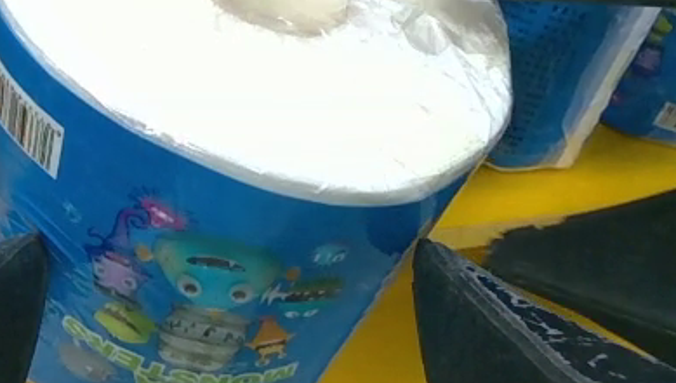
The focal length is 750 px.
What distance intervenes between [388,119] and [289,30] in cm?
2.5

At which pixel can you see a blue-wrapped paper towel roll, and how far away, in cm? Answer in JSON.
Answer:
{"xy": [218, 197], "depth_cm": 11.5}

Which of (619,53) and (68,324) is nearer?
(68,324)

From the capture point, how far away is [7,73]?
11.7 centimetres

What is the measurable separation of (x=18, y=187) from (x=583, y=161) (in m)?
0.265

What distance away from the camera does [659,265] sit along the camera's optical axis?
7.91 inches

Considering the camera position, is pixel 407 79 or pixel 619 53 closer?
pixel 407 79

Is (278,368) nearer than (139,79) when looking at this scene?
No

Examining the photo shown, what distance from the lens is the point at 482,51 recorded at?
15.6 centimetres

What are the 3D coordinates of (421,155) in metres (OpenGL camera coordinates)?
(0.014, 0.006, -0.128)

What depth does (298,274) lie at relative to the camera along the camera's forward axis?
5.13 inches

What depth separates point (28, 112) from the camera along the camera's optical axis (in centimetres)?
11.7

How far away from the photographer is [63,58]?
11.1 centimetres

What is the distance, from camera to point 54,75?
110mm

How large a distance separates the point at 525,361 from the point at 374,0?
8.6 cm

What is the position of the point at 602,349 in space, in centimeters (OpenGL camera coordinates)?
(3.2, -1.9, -9.8)

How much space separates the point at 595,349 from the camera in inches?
3.83
